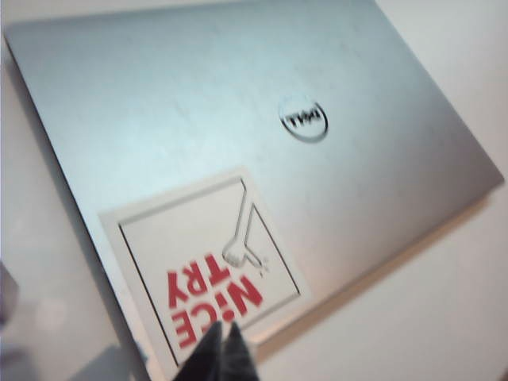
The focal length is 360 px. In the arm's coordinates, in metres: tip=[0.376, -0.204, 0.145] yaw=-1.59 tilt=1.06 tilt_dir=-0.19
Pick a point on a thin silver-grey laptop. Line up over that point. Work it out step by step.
Thin silver-grey laptop: at (252, 150)
Going straight down, the gripper lands at: (180, 365)
Gap right in the picture: about 0.030 m
Gap up in the picture: about 0.129 m
Picture right, in the arm's axes = (cos(yaw), sin(yaw)) = (cos(-1.59), sin(-1.59)) = (-0.019, -1.000)
Picture up, in the arm's axes = (-sin(yaw), cos(yaw)) = (1.000, -0.019)
Move = gap right * picture right + gap up * picture up = 0.030 * (-0.019, -1.000) + 0.129 * (1.000, -0.019) = (0.128, -0.032) m
New position = tip + move = (0.376, -0.204) + (0.128, -0.032) = (0.504, -0.236) m
Length of the move = sqrt(0.128^2 + (-0.032)^2) = 0.132 m
Already lined up (within 0.02 m)? 0.132 >= 0.02, so no
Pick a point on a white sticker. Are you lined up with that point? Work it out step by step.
White sticker: at (200, 254)
Going straight down, the gripper lands at: (180, 365)
Gap right in the picture: about 0.003 m
Gap up in the picture: about 0.054 m
Picture right, in the arm's axes = (cos(yaw), sin(yaw)) = (cos(-1.59), sin(-1.59)) = (-0.019, -1.000)
Picture up, in the arm's axes = (-sin(yaw), cos(yaw)) = (1.000, -0.019)
Move = gap right * picture right + gap up * picture up = 0.003 * (-0.019, -1.000) + 0.054 * (1.000, -0.019) = (0.054, -0.004) m
New position = tip + move = (0.376, -0.204) + (0.054, -0.004) = (0.430, -0.208) m
Length of the move = sqrt(0.054^2 + (-0.004)^2) = 0.054 m
Lined up (within 0.02 m)? 0.054 >= 0.02, so no
